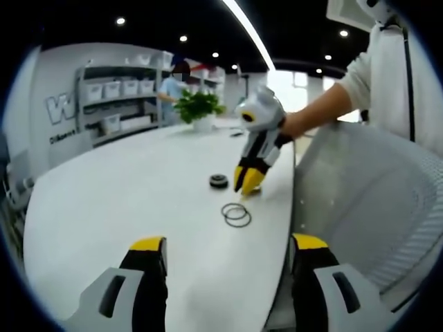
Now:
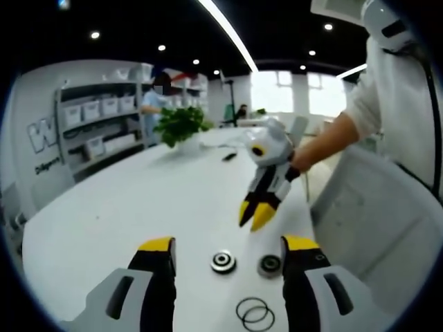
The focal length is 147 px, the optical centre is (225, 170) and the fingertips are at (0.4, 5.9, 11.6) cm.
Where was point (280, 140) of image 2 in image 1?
[271, 105]
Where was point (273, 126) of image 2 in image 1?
[263, 93]
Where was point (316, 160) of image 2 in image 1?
[308, 126]
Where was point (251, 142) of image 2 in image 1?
[241, 108]
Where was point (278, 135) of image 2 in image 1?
[268, 100]
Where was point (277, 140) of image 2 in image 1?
[267, 106]
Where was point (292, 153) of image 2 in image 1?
[283, 119]
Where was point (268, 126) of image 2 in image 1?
[257, 93]
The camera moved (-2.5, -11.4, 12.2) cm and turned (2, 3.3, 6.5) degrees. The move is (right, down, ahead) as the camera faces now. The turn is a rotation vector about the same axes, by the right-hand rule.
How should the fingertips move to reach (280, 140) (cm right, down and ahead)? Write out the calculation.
Same point in image 1: (271, 105)
Lens distortion: too large to triangulate
Depth by eye ≈ 24.2 cm
Right of the camera ≈ 9.7 cm
Down from the camera ≈ -5.3 cm
Offset = (right, down, depth) − fingertips = (9.7, -5.3, 24.2) − (0.4, 5.9, 11.6) = (9.3, -11.2, 12.6) cm
Between the fingers? no
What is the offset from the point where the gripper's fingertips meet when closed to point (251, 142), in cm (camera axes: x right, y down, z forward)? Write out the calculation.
Same point in image 1: (241, 108)
Lens distortion: too large to triangulate
Depth by eye ≈ 26.0 cm
Right of the camera ≈ 4.7 cm
Down from the camera ≈ -5.1 cm
Offset = (right, down, depth) − fingertips = (4.7, -5.1, 26.0) − (0.4, 5.9, 11.6) = (4.3, -11.0, 14.4) cm
Between the fingers? no
